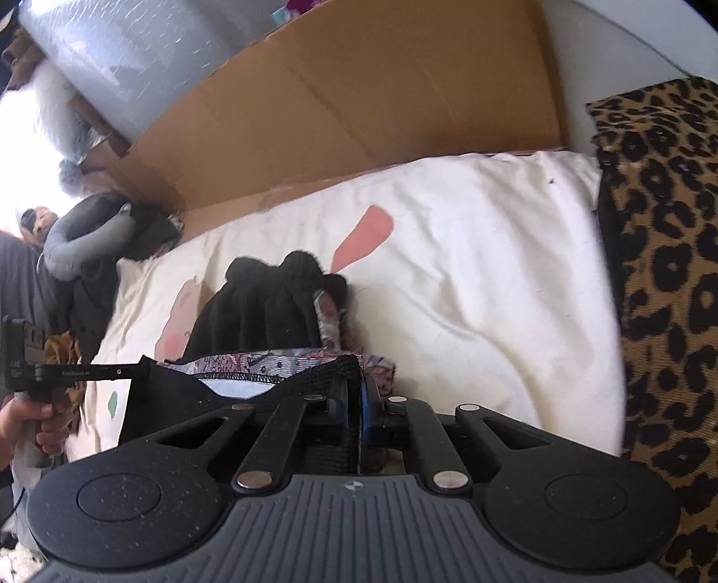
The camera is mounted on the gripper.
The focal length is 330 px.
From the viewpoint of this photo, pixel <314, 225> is 41.0 centimetres away.
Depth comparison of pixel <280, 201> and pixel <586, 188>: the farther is pixel <280, 201>.
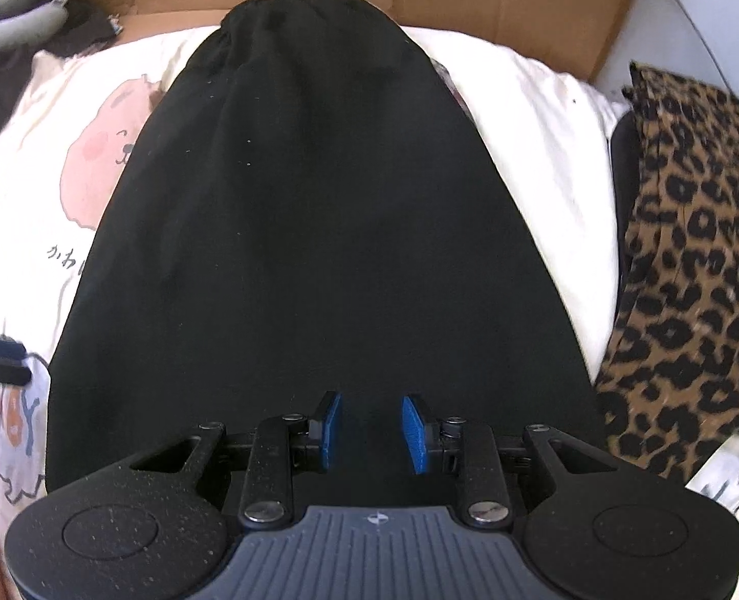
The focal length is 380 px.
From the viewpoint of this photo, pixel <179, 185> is 24.0 centimetres away.
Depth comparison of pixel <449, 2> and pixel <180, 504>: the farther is pixel <449, 2>.
